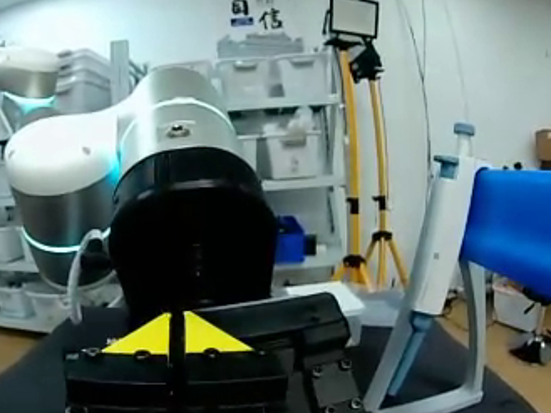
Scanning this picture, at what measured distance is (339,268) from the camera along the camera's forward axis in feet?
5.872

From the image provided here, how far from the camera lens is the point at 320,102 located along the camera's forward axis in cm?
176.1

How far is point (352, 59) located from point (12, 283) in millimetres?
2716

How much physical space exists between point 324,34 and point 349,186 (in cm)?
75.4

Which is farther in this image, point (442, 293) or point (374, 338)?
point (374, 338)

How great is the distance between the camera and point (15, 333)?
1.809 metres

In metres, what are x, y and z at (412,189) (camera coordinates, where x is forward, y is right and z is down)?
(2.444, 1.013, -0.108)

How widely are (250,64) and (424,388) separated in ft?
5.578

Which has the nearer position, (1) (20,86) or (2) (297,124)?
(1) (20,86)

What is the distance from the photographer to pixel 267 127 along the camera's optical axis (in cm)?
172.8

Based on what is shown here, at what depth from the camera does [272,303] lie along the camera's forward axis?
158 millimetres

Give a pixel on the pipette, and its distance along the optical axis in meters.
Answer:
(439, 238), 0.245 meters

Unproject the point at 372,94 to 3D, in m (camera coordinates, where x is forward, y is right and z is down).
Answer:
(1.936, 0.590, -0.627)

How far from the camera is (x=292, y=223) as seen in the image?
214.9cm

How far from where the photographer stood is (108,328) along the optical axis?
57.6 cm

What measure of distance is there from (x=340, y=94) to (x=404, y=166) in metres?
0.941

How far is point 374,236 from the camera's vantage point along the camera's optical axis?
199.9cm

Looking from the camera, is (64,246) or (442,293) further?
(64,246)
